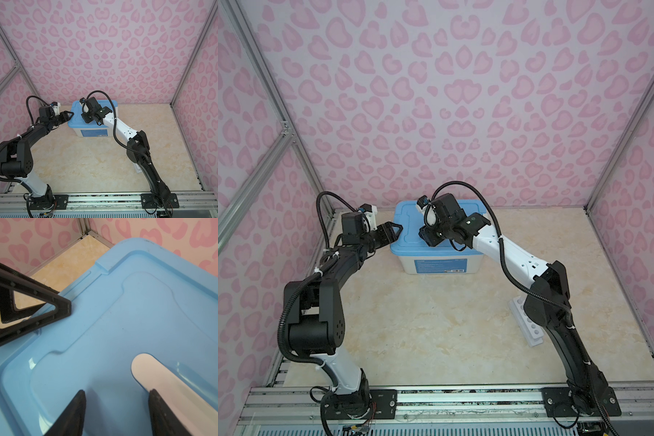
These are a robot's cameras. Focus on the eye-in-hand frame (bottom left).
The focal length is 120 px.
You're looking through the wrist camera. How would you move to aim straight at the white handle at (x=160, y=378)?
(a) right: 4 centimeters; up: 1 centimeter (b) left: 4 centimeters; up: 1 centimeter
Answer: (a)
I want to know how far the white handle at (x=160, y=378) is from the camera.
(a) 15 centimeters (b) 10 centimeters
Answer: (b)
